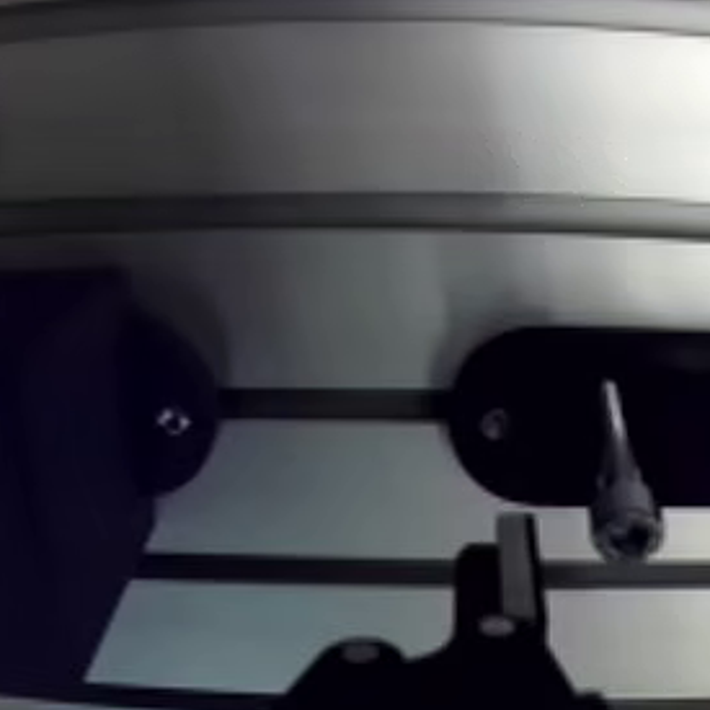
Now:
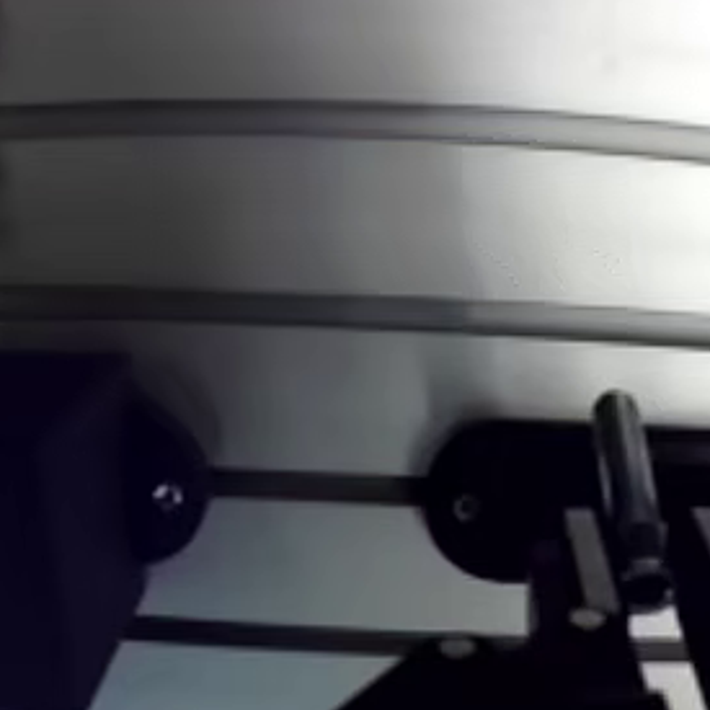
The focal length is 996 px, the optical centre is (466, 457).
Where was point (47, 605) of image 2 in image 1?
[36, 547]
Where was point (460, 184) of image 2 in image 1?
[482, 70]
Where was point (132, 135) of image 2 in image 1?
[119, 32]
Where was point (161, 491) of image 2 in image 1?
[166, 417]
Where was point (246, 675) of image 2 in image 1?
[265, 612]
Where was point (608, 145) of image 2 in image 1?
[642, 23]
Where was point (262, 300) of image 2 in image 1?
[267, 204]
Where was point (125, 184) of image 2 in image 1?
[112, 85]
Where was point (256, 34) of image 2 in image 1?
out of view
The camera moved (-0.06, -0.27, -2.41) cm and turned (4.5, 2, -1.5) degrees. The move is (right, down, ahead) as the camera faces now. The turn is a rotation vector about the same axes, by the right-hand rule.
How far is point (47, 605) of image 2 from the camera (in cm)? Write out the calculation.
Same point in image 1: (36, 547)
Lens distortion: too large to triangulate
Depth by eye ≈ 20.8 cm
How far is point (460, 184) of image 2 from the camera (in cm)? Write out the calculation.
Same point in image 1: (482, 70)
Lens distortion: too large to triangulate
Depth by eye ≈ 24.4 cm
